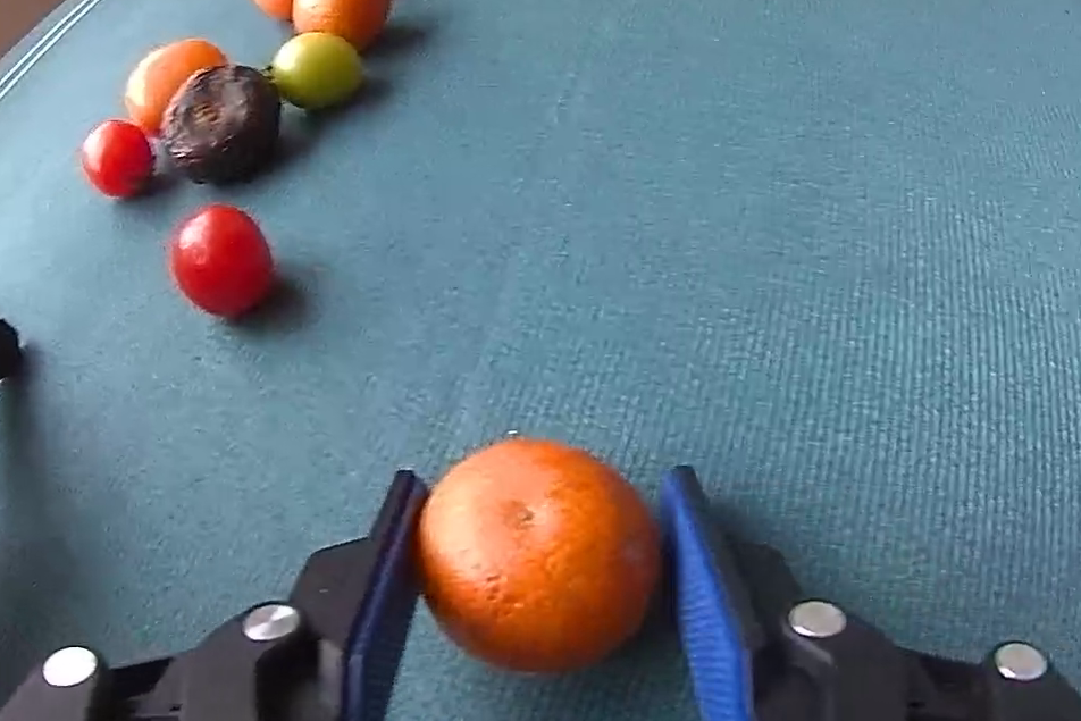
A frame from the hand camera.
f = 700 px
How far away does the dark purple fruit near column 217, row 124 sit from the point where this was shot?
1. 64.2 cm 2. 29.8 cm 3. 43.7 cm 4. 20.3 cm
4. 20.3 cm
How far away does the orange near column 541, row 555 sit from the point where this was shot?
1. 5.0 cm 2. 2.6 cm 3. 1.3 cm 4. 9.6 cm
4. 9.6 cm
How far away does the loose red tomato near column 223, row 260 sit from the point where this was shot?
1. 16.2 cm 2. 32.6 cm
1. 16.2 cm
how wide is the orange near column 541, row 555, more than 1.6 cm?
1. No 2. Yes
2. Yes
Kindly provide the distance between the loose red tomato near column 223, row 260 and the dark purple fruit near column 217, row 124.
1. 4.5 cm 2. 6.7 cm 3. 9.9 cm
2. 6.7 cm
